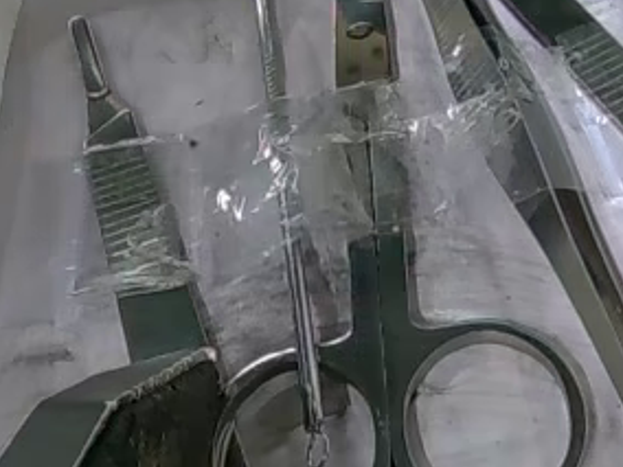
Prompt: What distance separates the spot at <222, 281> from the instruments located at <393, 240>?
Response: approximately 0.024 m

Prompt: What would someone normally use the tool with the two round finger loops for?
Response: It looks like a pair of scissors, which are used for cutting things.

Prompt: From where this photo was taken, how far away is the spot at <108, 338>?
Response: approximately 0.119 m

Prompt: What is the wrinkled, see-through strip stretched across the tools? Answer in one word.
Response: Tape

Prompt: Tell me how far into the scene the instruments located at <393, 240> sits, measured from the camera.
Response: approximately 0.120 m

Prompt: Give the depth of the spot at <222, 281> relative to the camera.
Response: approximately 0.121 m

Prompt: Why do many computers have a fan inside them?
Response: The fan moves air over hot parts such as the processor to keep them from overheating.

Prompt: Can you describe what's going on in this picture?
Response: Several metal tools, of the kind found in a dissection or surgical kit, lie side by side on a pale, smudged surface. A strip of wrinkled clear tape or plastic runs across them. A dark, angular object pokes in at the lower left.

